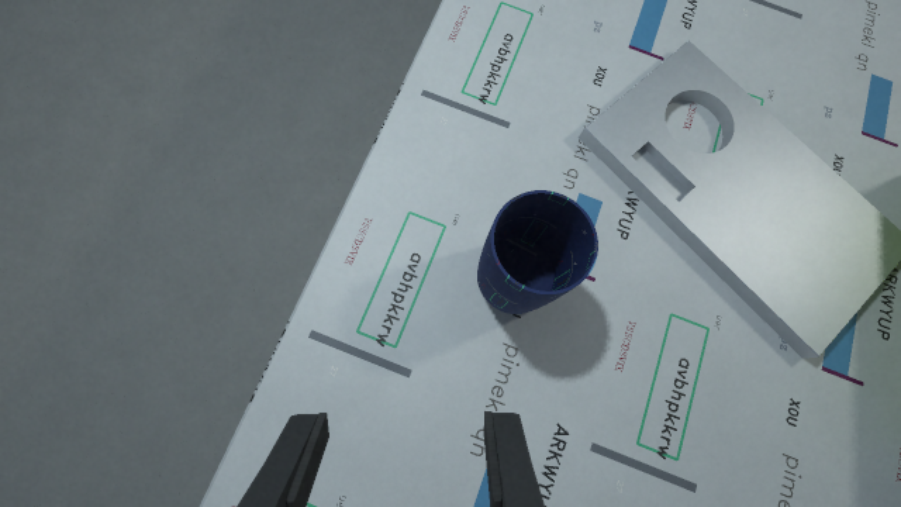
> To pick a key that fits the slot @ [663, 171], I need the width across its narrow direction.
1.6 cm
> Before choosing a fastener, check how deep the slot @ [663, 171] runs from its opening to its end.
0.8 cm
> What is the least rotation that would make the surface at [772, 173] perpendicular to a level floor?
90 degrees
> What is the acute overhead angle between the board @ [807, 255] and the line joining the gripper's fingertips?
48 degrees
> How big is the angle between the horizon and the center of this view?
74 degrees
